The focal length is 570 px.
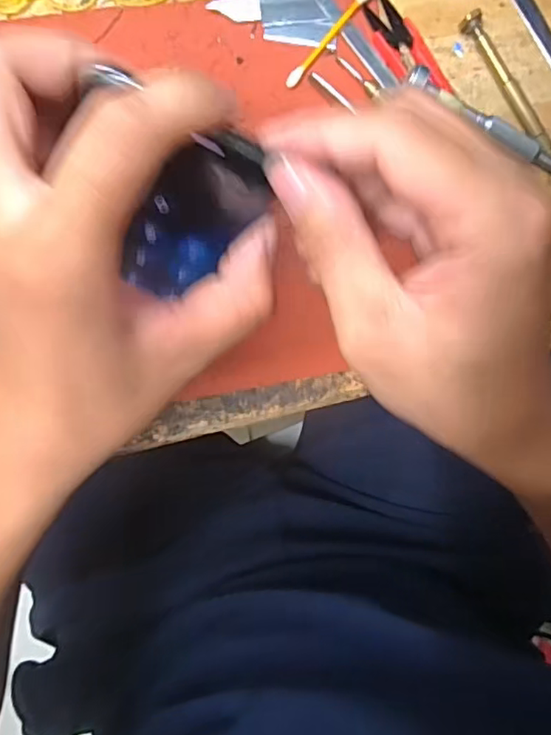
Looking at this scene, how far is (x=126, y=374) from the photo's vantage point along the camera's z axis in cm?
19.2

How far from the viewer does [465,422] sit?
0.181 meters

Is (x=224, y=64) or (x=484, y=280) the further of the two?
(x=224, y=64)

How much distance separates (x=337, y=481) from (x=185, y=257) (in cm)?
33.3

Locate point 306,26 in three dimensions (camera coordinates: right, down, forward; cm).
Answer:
(1.8, -18.1, 29.3)

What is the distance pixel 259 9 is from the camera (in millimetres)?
294

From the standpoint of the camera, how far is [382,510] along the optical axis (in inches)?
18.77

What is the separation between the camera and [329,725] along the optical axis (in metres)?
0.286

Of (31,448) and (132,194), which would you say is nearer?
(132,194)

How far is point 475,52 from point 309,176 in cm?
19.9

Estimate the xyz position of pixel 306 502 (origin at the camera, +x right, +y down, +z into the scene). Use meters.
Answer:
(0.031, 0.114, 0.492)

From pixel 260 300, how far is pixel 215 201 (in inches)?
1.74

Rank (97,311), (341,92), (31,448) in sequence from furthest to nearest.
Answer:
1. (341,92)
2. (31,448)
3. (97,311)

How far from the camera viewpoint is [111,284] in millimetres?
174

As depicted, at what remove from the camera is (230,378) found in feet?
1.022

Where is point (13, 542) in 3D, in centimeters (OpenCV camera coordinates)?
(-9.1, 6.1, 21.6)

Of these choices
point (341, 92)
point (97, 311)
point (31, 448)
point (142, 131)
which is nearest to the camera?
point (142, 131)

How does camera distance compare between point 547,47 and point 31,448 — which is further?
point 547,47

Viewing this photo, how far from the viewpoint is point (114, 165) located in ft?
0.505

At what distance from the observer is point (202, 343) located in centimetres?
20.4

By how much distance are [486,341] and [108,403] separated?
12.3 centimetres

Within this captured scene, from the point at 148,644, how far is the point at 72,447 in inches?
10.46
